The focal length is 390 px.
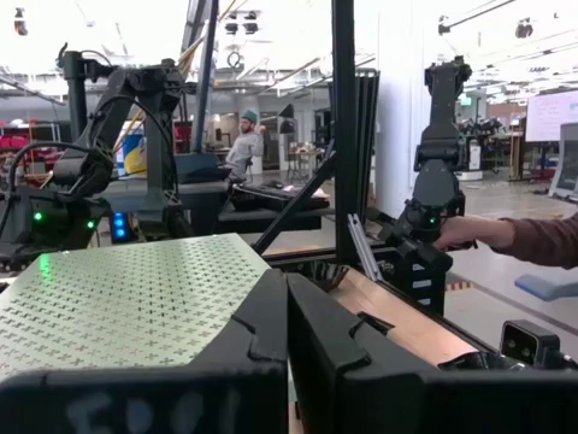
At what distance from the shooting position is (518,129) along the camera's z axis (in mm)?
4117

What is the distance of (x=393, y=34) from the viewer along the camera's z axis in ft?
12.331

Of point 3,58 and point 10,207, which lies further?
point 3,58

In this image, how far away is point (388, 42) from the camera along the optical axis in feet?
12.506

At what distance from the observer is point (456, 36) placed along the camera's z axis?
4.429m

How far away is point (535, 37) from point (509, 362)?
190.73 inches

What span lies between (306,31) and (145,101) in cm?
387.4

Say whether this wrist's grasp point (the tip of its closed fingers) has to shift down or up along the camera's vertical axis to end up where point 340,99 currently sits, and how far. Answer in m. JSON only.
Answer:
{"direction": "up", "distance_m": 0.241}

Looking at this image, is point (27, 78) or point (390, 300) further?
point (27, 78)

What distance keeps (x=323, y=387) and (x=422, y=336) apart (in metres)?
0.416

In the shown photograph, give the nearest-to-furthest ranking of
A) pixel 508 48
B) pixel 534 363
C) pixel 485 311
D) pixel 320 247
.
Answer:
pixel 534 363 < pixel 320 247 < pixel 485 311 < pixel 508 48

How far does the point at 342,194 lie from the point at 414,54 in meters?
3.380

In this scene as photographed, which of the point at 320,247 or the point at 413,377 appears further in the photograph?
the point at 320,247

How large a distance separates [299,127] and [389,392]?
13.122 feet

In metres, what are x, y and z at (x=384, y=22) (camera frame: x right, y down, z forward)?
(0.898, -1.843, 3.785)

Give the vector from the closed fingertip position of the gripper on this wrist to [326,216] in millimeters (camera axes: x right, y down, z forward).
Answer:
(78, -21, 725)

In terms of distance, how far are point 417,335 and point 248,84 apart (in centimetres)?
401.4

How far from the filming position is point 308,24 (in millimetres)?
4071

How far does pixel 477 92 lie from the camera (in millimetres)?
4550

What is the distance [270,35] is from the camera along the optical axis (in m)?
4.081

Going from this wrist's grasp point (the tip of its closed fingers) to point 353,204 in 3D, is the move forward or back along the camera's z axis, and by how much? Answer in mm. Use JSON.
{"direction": "forward", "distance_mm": 691}

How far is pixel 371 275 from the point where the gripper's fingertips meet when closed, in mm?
545

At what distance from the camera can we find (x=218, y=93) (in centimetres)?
405.5

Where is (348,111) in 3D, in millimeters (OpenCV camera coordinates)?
(111, -200, 755)

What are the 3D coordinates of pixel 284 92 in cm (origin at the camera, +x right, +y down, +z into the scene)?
(-5.3, -131.2, 412.8)

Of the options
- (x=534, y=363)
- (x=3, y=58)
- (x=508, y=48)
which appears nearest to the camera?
(x=534, y=363)

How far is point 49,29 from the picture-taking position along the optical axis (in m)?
3.778
